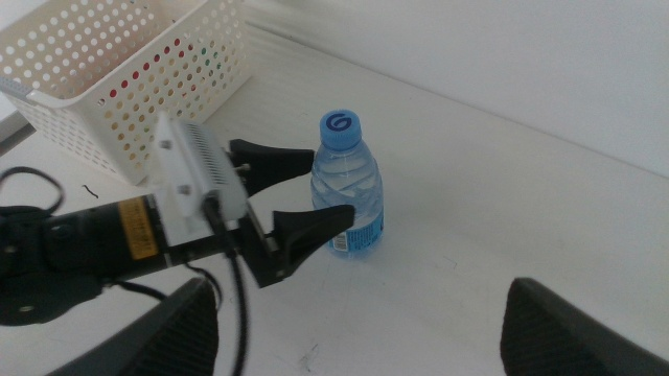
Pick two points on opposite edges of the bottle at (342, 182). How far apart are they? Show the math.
Physical span ≈ 6.1 cm
Opposite edges: (310, 182), (382, 182)
Apparent span = 382 - 310 = 72 px
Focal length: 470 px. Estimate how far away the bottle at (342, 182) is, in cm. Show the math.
Depth = focal length · physical span / apparent span = 470 · 6.1 / 72 = 39.8 cm
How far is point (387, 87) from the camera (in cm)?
63.6
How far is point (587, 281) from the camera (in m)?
0.440
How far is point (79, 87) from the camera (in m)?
0.630
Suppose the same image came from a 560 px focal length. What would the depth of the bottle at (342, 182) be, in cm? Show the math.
Depth = focal length · physical span / apparent span = 560 · 6.1 / 72 = 47.4 cm
